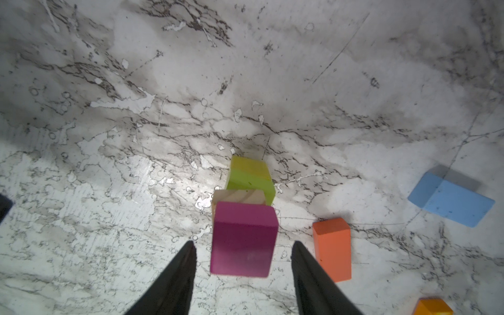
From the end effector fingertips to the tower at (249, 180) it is 0.038 m.
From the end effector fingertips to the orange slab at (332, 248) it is 0.111 m.
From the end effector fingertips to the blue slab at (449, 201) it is 0.187 m.
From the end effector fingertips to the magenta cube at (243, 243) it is 0.018 m.
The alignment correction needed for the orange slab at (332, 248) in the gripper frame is 0.082 m to the right and 0.060 m down.
